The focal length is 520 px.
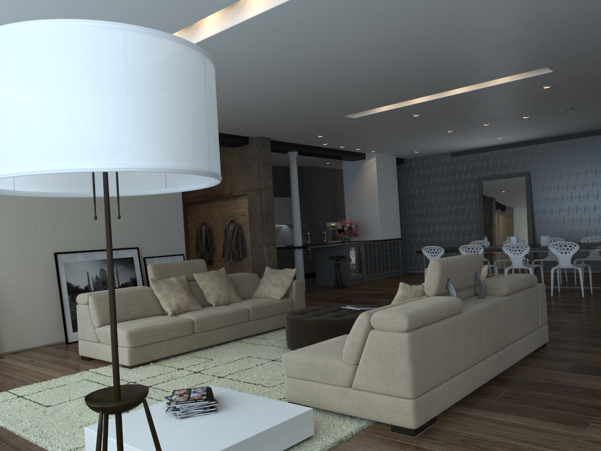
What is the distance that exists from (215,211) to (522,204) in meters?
6.92

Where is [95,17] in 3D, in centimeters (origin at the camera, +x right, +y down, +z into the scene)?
(-162, -165, 413)

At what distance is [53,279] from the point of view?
21.4 ft

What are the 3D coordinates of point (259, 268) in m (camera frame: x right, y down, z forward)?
(-0.76, 0.79, 9.54)

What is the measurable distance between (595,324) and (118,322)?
16.8ft

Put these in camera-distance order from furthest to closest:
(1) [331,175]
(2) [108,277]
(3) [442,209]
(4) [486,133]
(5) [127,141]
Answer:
(1) [331,175]
(3) [442,209]
(4) [486,133]
(2) [108,277]
(5) [127,141]

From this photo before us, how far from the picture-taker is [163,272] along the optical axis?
6.00 m

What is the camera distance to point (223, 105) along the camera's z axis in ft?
23.4

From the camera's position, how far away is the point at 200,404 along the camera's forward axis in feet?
9.72

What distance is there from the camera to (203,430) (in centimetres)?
273

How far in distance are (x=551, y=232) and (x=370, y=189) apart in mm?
4149

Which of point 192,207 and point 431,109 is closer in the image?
point 431,109

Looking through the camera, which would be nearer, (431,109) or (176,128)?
(176,128)

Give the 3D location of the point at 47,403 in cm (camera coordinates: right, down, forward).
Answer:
(-190, 134, 392)

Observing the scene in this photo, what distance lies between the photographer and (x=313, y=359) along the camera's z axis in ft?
11.0

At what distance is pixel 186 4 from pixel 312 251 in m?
10.3

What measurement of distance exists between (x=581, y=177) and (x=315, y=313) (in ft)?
27.8

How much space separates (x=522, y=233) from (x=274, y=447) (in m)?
10.5

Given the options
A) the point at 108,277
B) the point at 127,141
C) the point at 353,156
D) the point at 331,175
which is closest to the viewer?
the point at 127,141

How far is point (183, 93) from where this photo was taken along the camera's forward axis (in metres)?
1.40

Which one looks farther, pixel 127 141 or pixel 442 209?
pixel 442 209

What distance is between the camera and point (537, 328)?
4644 mm

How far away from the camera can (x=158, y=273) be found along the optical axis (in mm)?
5946
